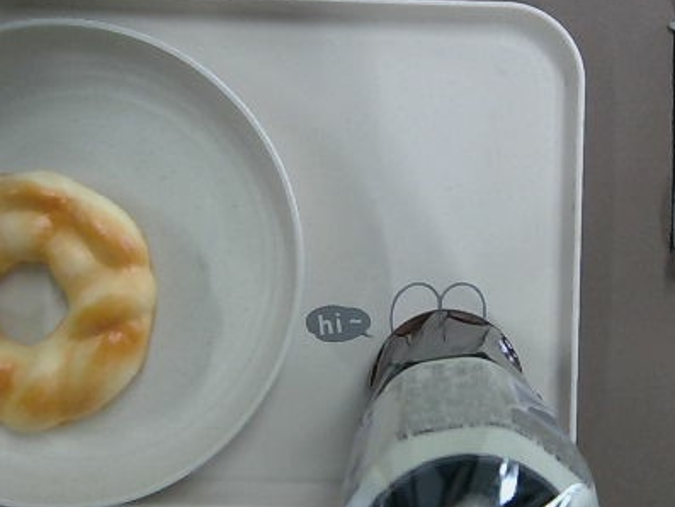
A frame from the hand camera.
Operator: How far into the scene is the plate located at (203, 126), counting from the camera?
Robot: about 339 mm
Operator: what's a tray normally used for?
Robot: It's used for carrying or serving food and dishes.
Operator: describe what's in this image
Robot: A ring-shaped, golden-brown piece of bread sits on a round plate on a pale tray, with a shiny metallic gripper part at the lower right.
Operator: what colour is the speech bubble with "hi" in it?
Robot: dark grey
